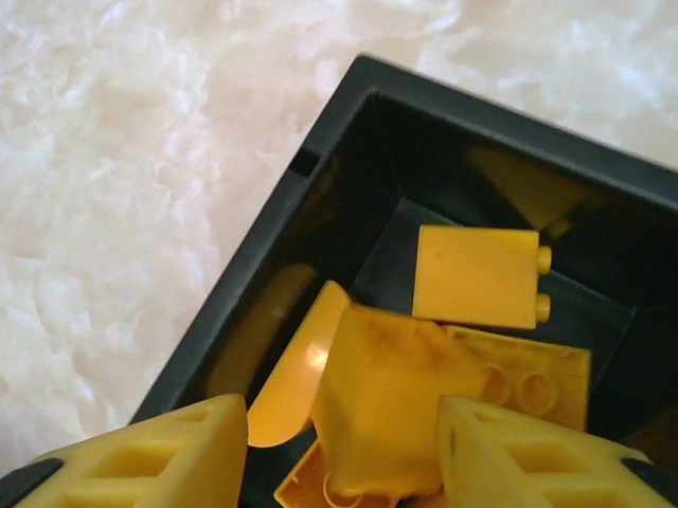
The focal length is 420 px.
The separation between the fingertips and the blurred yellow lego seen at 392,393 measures 2.7 cm.
